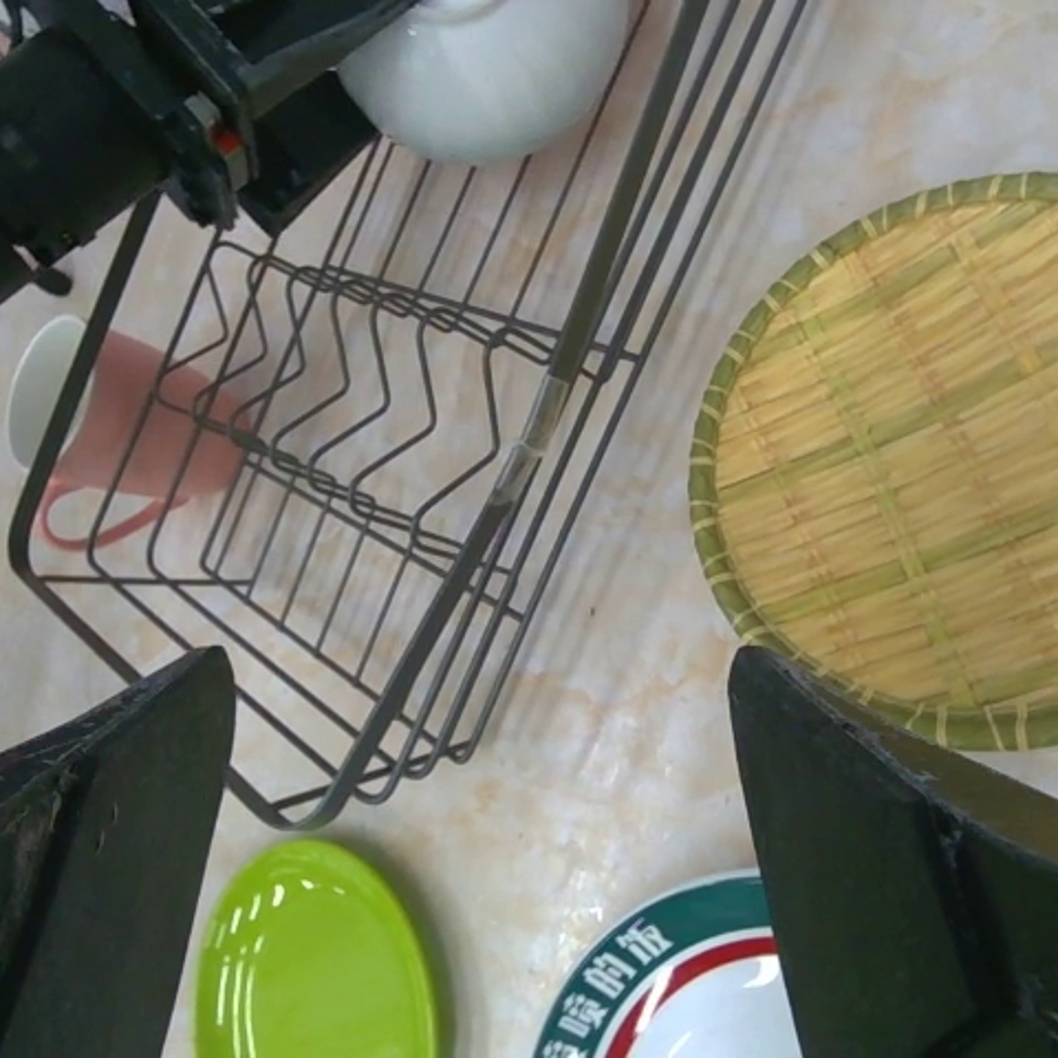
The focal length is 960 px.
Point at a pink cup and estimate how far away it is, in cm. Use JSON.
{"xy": [126, 391], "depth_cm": 45.8}
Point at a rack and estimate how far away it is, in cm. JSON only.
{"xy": [439, 318], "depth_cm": 46.2}
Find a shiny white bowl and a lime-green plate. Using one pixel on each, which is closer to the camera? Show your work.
Shiny white bowl: pixel (477, 78), depth ≈ 32.8 cm
Lime-green plate: pixel (316, 990), depth ≈ 42.3 cm
Depths: 32.8 < 42.3
Closer to the camera: shiny white bowl
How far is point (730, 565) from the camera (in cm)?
32.8
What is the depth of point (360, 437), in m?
0.481
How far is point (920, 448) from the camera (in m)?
0.310
